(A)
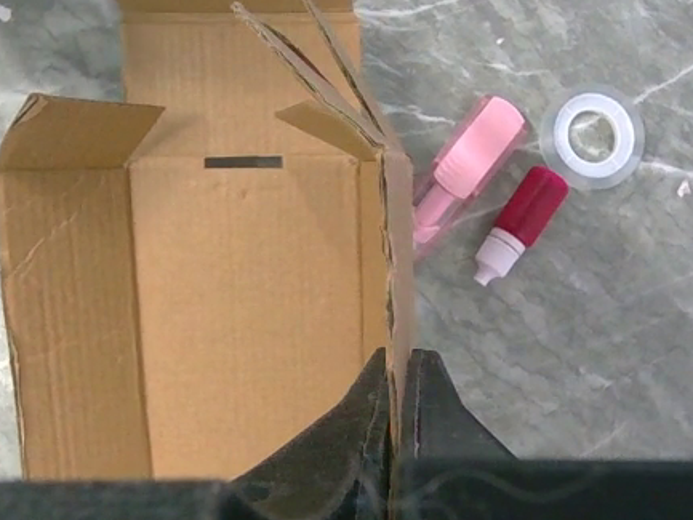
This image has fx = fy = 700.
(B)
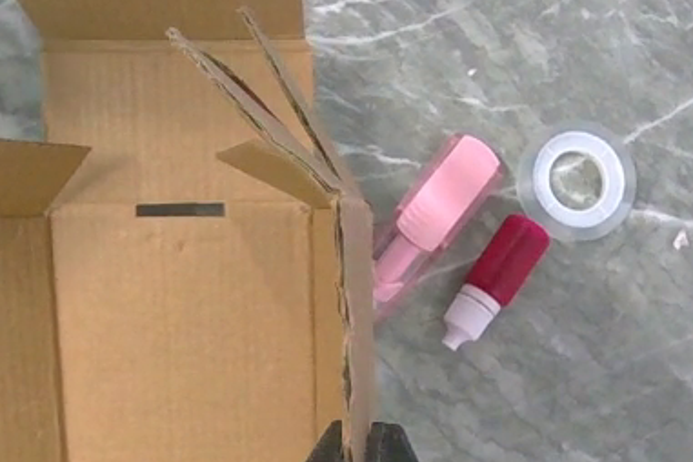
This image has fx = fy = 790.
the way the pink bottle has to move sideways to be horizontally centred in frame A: left.
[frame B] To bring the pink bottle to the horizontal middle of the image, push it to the left.
